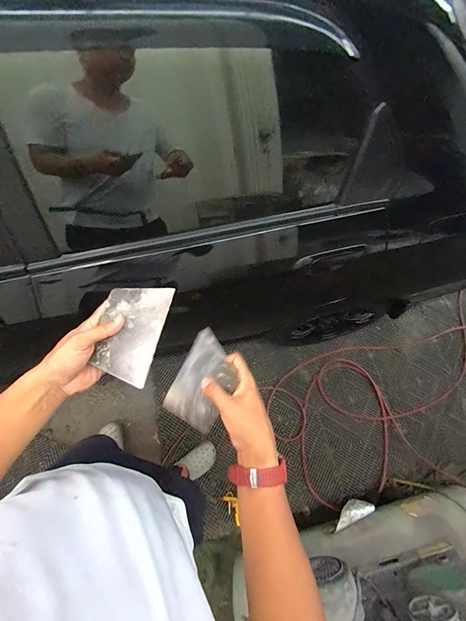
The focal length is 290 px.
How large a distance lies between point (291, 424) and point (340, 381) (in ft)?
1.212

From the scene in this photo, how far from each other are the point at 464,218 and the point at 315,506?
4.399 feet

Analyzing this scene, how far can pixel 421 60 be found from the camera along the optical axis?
3.445 ft

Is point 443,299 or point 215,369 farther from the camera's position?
point 443,299

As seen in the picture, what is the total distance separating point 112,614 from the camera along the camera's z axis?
23.0cm

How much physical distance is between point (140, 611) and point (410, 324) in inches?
71.05

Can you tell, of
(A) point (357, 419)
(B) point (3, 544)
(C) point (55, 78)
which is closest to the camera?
(B) point (3, 544)

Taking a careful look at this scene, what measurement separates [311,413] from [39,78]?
165.7cm

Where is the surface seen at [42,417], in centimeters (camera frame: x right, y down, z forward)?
(-26.7, 15.0, 40.5)

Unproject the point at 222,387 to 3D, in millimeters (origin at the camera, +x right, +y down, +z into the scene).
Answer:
(-16, 117, 434)

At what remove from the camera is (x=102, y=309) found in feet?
1.436

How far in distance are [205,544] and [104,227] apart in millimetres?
1453

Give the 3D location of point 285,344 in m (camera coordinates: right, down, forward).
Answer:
(0.281, 0.186, 1.556)

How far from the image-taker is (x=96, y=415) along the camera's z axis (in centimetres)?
148.6

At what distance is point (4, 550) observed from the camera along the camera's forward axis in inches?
9.37

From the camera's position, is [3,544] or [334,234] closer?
[3,544]

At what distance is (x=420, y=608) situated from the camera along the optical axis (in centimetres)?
67.0

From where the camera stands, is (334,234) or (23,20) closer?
(23,20)

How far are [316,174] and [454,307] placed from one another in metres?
1.113

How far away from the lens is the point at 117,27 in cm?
43.4

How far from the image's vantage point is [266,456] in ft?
1.269

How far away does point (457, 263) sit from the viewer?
112.6 cm

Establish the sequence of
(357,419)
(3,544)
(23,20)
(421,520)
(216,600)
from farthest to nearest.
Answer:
1. (357,419)
2. (216,600)
3. (421,520)
4. (23,20)
5. (3,544)
